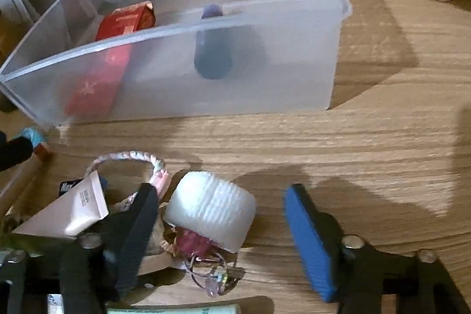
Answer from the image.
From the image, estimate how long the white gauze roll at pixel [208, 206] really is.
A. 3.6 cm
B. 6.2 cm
A. 3.6 cm
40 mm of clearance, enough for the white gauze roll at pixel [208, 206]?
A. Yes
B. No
A. Yes
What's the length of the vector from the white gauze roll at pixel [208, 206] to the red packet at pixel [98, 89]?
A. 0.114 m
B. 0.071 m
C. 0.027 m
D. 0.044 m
A. 0.114 m
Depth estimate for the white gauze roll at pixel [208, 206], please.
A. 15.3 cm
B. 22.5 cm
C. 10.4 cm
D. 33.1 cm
C. 10.4 cm
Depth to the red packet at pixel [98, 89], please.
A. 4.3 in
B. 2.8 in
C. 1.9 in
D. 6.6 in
D. 6.6 in
